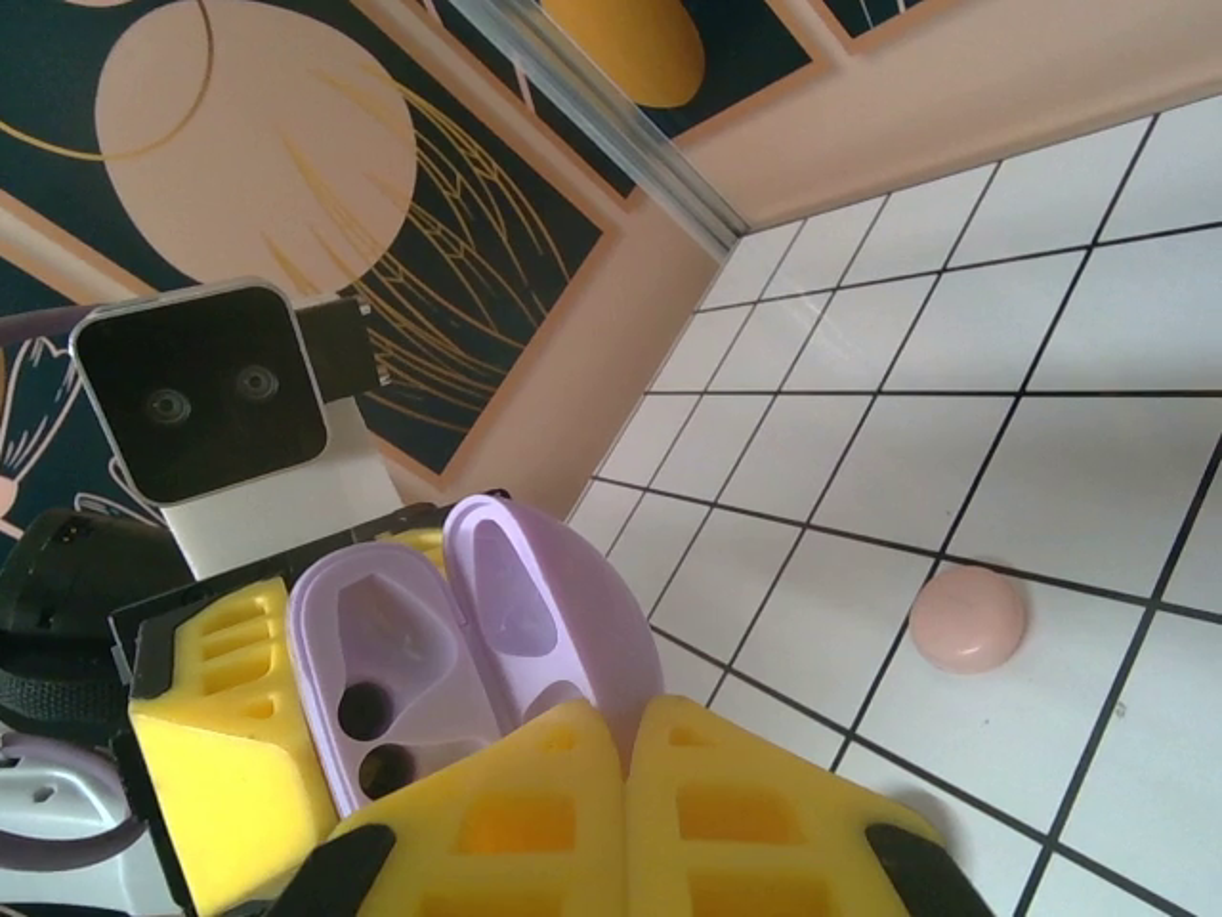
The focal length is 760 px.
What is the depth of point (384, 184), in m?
0.698
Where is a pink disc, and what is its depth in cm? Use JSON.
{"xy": [970, 619], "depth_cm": 32.8}
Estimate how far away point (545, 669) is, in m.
0.094
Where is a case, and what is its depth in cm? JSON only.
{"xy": [401, 660], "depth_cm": 10.3}
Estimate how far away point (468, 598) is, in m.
0.106
